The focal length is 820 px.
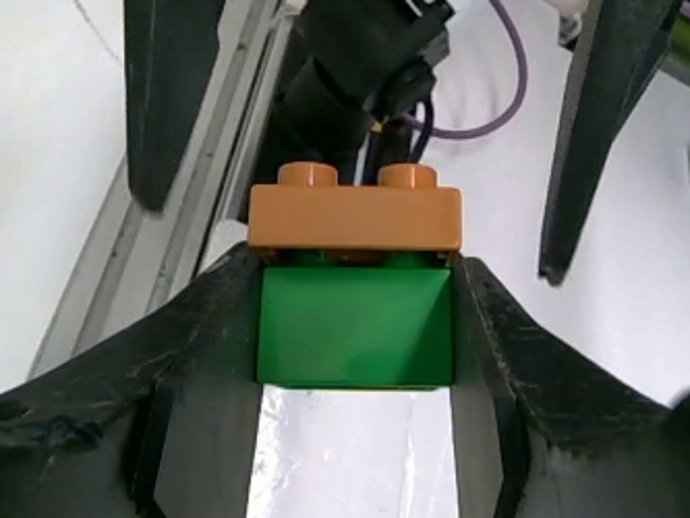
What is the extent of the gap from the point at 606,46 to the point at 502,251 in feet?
1.58

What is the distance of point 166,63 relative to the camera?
6.34 inches

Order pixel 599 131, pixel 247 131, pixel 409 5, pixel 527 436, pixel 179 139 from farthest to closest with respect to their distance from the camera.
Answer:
pixel 247 131
pixel 409 5
pixel 179 139
pixel 599 131
pixel 527 436

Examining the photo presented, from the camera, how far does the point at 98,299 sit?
0.46 meters

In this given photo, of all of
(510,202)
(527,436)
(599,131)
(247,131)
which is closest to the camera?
(527,436)

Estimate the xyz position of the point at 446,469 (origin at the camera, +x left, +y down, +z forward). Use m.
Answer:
(-0.063, 0.128, 0.509)

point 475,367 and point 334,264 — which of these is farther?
point 334,264

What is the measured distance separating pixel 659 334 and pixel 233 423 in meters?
0.61

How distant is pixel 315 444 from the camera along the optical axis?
472 mm

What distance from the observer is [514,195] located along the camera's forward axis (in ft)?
2.15

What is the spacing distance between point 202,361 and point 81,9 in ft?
1.64

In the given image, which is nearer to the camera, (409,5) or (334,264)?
(334,264)

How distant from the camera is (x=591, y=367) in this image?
9.2cm

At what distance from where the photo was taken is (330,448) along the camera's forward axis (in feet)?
1.56

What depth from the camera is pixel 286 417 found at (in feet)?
1.54

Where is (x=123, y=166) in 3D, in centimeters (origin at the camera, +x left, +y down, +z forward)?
(13.5, -5.7, 50.3)

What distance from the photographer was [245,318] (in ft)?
0.41

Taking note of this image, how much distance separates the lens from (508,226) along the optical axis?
2.078ft

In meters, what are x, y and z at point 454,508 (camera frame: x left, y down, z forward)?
(-0.066, 0.149, 0.500)

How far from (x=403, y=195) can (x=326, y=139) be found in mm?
429

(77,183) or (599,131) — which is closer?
(599,131)

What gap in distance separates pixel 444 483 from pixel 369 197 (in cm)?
41.1

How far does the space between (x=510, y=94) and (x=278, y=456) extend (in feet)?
1.33
